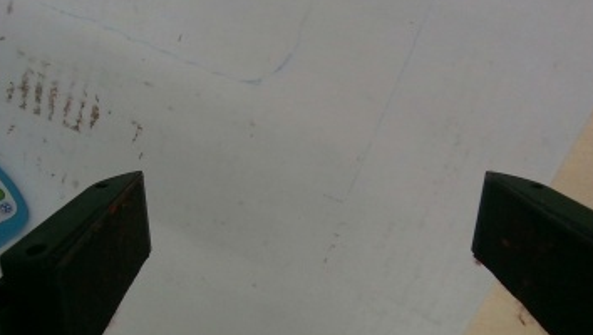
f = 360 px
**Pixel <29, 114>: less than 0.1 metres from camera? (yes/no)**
No.

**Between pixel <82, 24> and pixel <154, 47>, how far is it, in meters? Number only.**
0.054

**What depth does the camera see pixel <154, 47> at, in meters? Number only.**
0.240

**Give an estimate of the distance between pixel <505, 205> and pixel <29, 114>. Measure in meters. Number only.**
0.298

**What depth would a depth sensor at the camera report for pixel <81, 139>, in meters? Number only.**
0.254

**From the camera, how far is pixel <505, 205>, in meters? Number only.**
0.086

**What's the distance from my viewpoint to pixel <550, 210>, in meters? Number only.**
0.074

